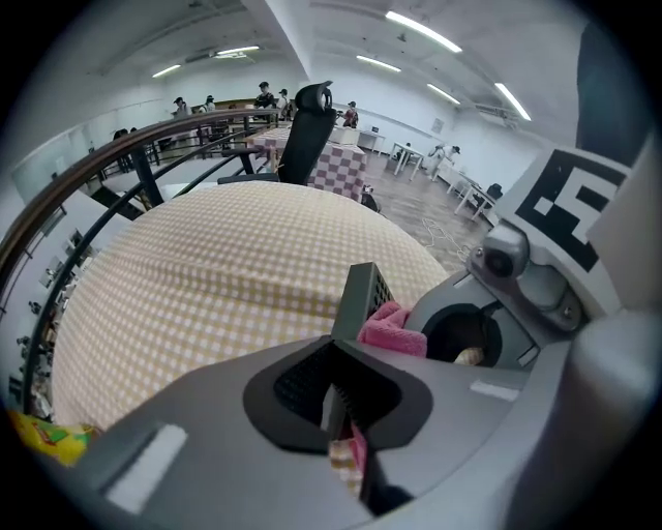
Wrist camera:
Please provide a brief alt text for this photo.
A fisheye view past a gripper shows a checkered cloth surface in a large white room with people in the background.
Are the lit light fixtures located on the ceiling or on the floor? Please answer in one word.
Ceiling
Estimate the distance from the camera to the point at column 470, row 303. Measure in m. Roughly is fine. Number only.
0.08
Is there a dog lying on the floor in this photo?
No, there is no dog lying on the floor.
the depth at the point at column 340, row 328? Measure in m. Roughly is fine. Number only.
0.13
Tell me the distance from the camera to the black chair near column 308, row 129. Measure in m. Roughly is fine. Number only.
0.67
